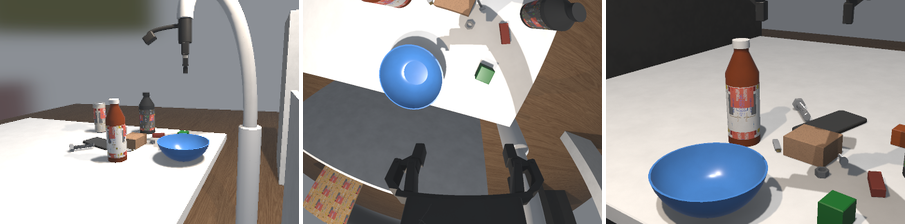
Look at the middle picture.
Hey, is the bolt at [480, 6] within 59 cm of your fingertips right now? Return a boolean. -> True
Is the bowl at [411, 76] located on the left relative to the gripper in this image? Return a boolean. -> True
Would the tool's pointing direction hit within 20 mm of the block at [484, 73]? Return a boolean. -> False
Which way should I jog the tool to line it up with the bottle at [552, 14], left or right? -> Right
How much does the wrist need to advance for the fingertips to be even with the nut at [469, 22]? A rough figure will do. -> 24 cm
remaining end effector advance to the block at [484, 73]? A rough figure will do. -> 22 cm
